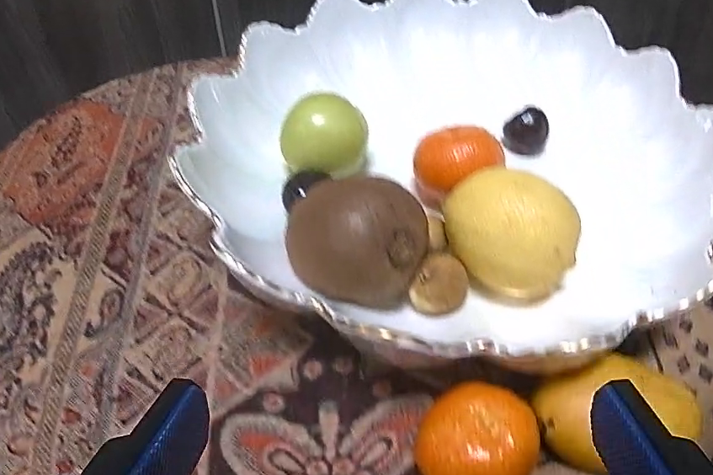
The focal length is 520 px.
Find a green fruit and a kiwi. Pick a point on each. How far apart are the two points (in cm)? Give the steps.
Green fruit: at (323, 135), depth: about 25.7 cm
Kiwi: at (356, 242), depth: about 19.8 cm
Offset across the image: about 5.9 cm
Depth offset = 25.7 - 19.8 = 5.9 cm
Straight-line distance = sqrt(offset across the image^2 + depth offset^2) = sqrt(5.9^2 + 5.9^2) = 8.3 cm
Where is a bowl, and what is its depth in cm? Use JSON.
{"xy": [422, 59], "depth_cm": 33.8}
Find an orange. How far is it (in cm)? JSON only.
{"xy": [478, 443], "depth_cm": 16.8}
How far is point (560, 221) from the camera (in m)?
0.208
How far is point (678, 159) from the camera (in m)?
0.253
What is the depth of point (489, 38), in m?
0.335
